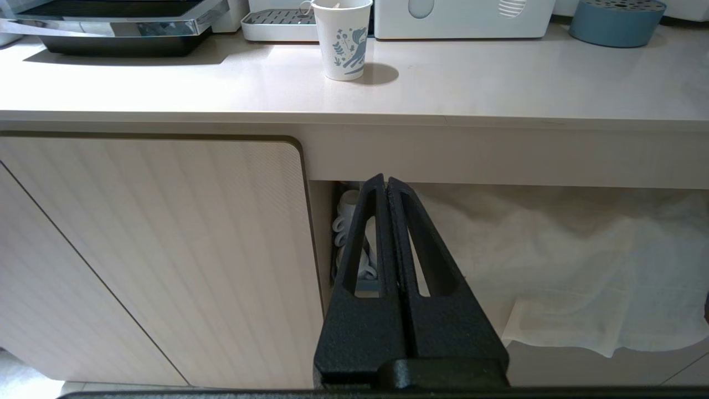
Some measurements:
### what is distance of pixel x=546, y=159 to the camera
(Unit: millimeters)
445 mm

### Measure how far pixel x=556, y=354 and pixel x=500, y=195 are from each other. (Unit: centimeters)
40.5 cm

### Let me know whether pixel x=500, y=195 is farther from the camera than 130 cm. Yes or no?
No

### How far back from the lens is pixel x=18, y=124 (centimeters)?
45.2 cm

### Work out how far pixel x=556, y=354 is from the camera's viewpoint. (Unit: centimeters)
80.3 cm

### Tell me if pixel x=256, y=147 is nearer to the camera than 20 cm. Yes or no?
No

